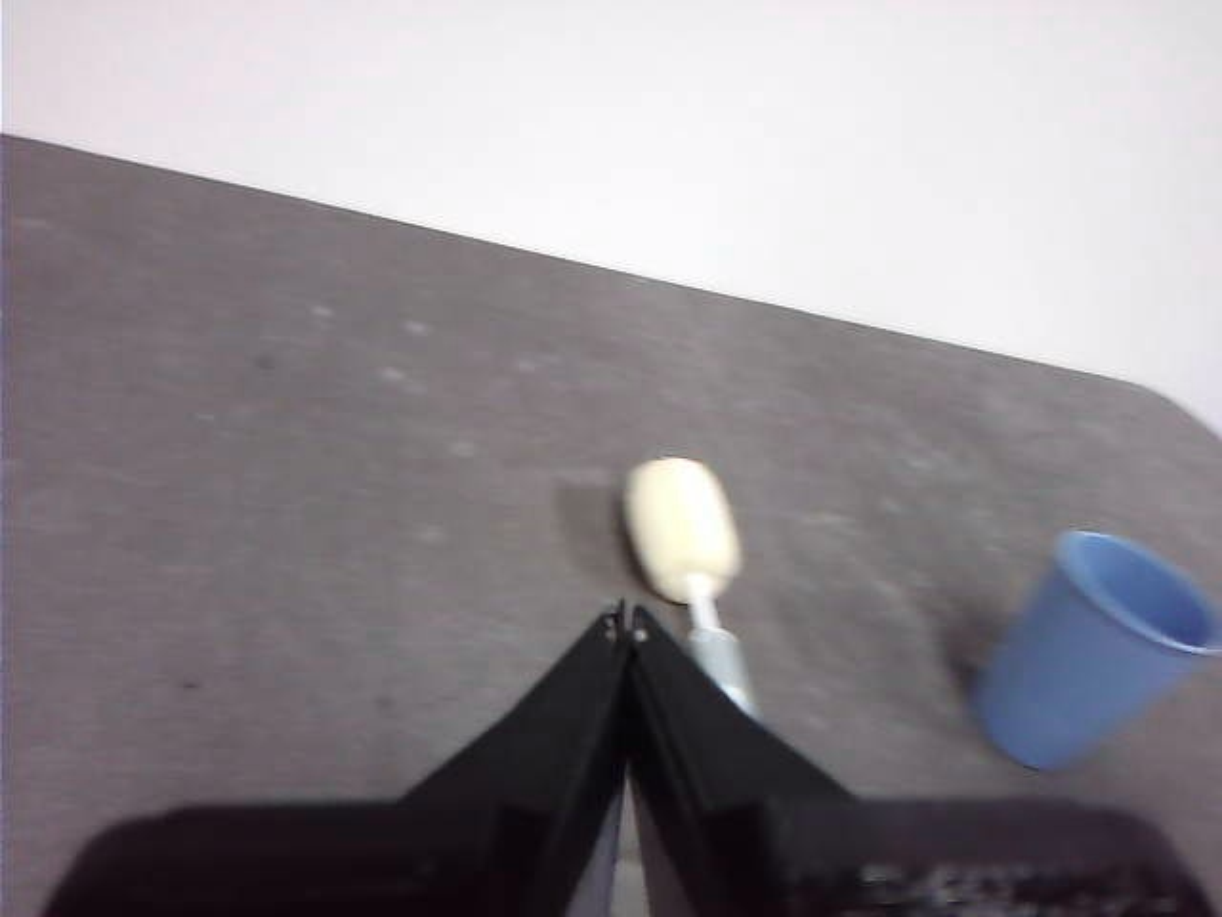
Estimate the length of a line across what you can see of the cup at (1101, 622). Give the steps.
Real size ≈ 12.3 cm
Edge pixels: (977, 716), (1174, 568)
Size in pixels = sqrt((1174 - 977)^2 + (716 - 568)^2) = 246 px
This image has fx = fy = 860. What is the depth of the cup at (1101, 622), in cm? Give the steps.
Distance = focal length * real size / size in pixels = 860 * 12.3 / 246 = 43.0 cm
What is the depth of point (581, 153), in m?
0.74
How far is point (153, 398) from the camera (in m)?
0.46
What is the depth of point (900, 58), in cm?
74.7
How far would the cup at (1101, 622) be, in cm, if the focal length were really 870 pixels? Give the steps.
Distance = focal length * real size / size in pixels = 870 * 12.3 / 246 = 43.5 cm
